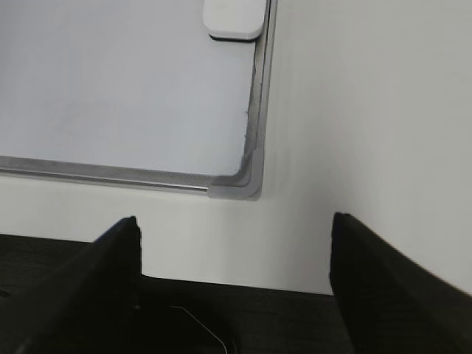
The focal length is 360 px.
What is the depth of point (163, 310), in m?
1.058
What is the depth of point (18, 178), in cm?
35.2
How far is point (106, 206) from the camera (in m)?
0.338
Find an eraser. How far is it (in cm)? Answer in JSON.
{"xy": [234, 18], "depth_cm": 38.3}
